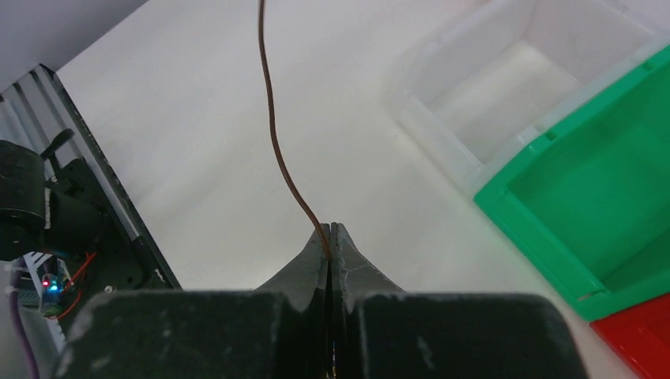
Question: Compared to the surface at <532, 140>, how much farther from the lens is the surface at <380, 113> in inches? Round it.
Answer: The surface at <380, 113> is farther by 5 inches.

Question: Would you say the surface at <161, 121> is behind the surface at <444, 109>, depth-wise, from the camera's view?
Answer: yes

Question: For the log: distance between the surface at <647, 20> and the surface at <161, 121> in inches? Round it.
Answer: Best guess: 19 inches.

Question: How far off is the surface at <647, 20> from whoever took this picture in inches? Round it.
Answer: The surface at <647, 20> sits about 10 inches away.

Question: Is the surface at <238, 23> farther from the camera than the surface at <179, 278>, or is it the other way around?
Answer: The surface at <238, 23> is the farther one.

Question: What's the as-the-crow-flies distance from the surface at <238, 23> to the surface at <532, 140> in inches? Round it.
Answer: Just about 16 inches.

